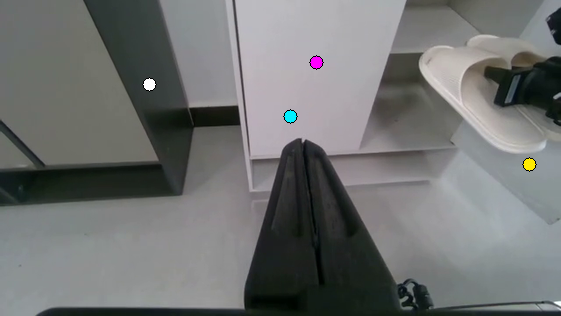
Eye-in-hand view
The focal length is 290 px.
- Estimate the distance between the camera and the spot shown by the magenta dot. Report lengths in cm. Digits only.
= 44.8
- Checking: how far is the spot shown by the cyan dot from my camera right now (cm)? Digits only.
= 52.8
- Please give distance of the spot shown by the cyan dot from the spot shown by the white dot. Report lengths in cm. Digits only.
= 27.6
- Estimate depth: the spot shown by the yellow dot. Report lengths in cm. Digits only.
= 48.6
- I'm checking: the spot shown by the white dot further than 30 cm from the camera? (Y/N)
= Y
